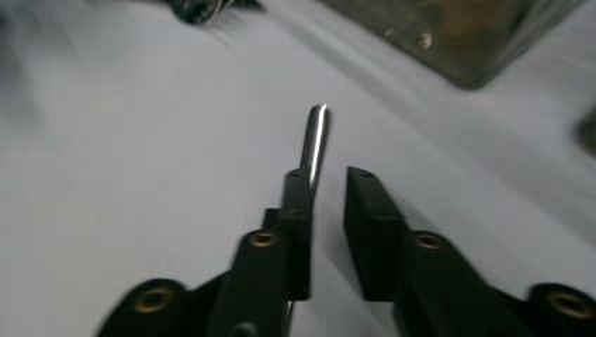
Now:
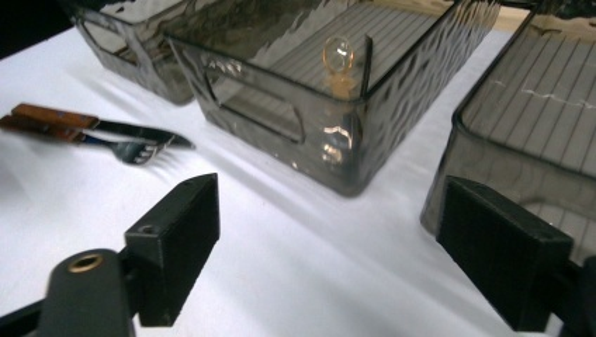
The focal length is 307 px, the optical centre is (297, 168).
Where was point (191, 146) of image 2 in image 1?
[261, 9]
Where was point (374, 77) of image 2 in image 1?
out of view
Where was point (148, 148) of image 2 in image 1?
[210, 7]
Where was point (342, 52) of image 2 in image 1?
out of view
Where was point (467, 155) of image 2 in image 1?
out of view
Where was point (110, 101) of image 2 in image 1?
out of view
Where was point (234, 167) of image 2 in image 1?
[312, 38]
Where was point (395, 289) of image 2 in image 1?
[520, 213]
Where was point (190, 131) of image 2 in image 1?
out of view
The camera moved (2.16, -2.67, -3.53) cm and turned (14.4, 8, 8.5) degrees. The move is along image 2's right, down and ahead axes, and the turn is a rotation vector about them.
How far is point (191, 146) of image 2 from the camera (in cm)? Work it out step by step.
Match in image 1: (261, 9)
Lens distortion: small
Corrected for the turn = (261, 9) rotated by (-14.4, -8, -8.5) degrees = (205, 103)
Disparity in y = 103 - 146 = -43 px
Pixels from centre = 103 - 168 = -65 px
Depth = (focal length · move down - pixels from centre · move ahead) / disparity = (307 · (-2.67) - (-65) · (-3.53)) / (-43) = (-819.69 - 229.45) / (-43) = -1049.14 / (-43) = 24.4 cm
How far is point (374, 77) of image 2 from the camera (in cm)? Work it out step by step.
Match in image 1: out of view, so can't triangulate
Depth by eye ≈ 26.2 cm
